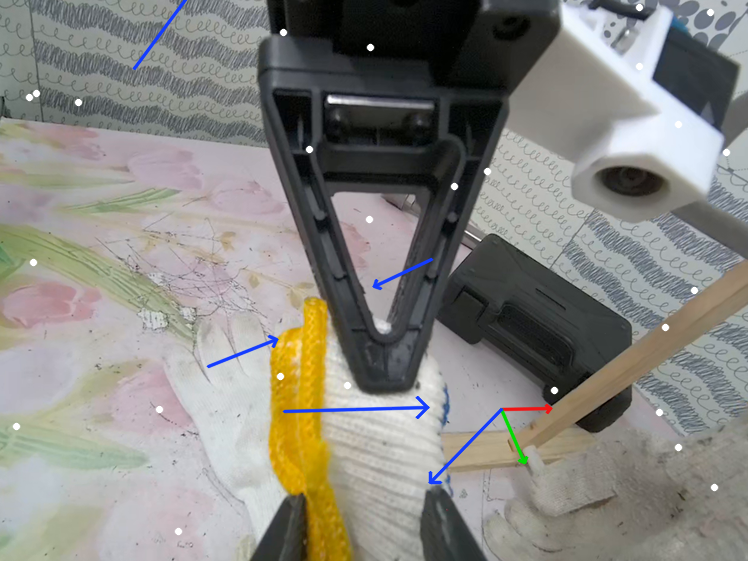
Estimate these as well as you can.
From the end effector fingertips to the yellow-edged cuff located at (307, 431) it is 0.02 m.
